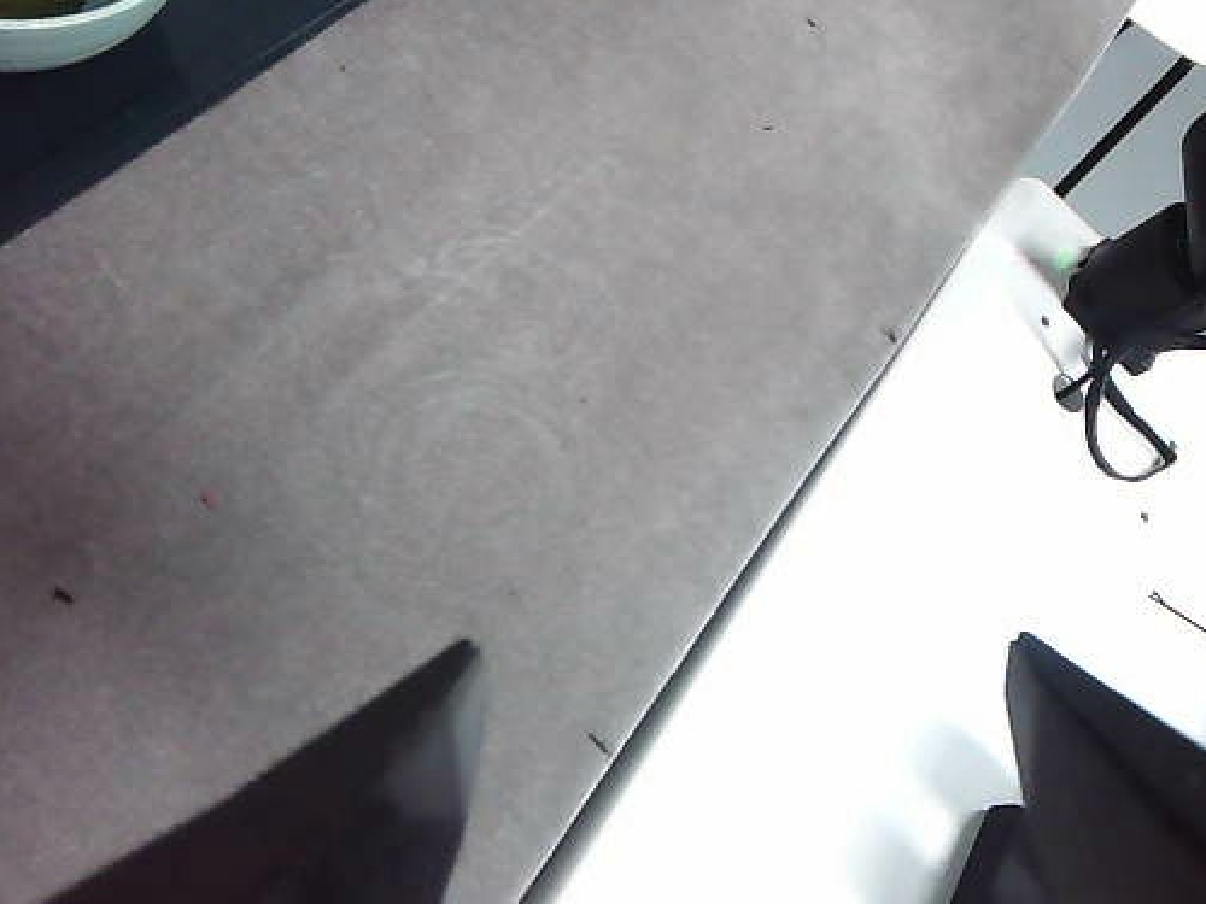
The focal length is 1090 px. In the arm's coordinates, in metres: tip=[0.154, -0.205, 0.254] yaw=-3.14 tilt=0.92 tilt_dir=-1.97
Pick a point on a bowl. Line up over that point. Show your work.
Bowl: pixel (112, 10)
Going straight down, the gripper lands at: (377, 844)
Gap right in the image ≈ -0.113 m
Gap up in the image ≈ 0.204 m
Image right, in the arm's axes = (cos(yaw), sin(yaw)) = (cos(-3.14), sin(-3.14)) = (-1.000, -0.002)
Image up, in the arm's axes = (-sin(yaw), cos(yaw)) = (0.002, -1.000)
Move = gap right * image right + gap up * image up = -0.113 * (-1.000, -0.002) + 0.204 * (0.002, -1.000) = (0.113, -0.204) m
Goal = tip + move = (0.154, -0.205) + (0.113, -0.204) = (0.267, -0.409) m
Length of the move = sqrt(0.113^2 + (-0.204)^2) = 0.233 m
Lined up already (within 0.02 m)? 0.233 >= 0.02, so no
